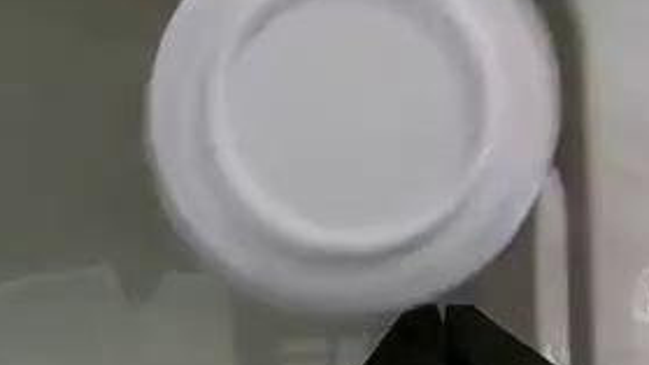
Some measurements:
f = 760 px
How far back from the lens is point column 126, row 156 in mm? -> 203 mm
How far into the scene is the white-capped jar at column 352, row 105, counting from the camera in mm? -> 99 mm
Next: point column 361, row 31 or point column 622, row 108, which is closer to the camera? -> point column 361, row 31
What is the depth value of point column 222, row 326 in mm? -> 198 mm
If I'm looking through this camera, how far away is point column 312, row 289 in mm? -> 100 mm
Please report the distance between the lens and point column 422, row 222. (Unit: mm) -> 96 mm
What is the distance between the camera and point column 124, row 194 in mm? -> 203 mm
Quick check: how far is point column 361, row 31 from the white-capped jar at column 352, row 105 in mm? -> 10 mm
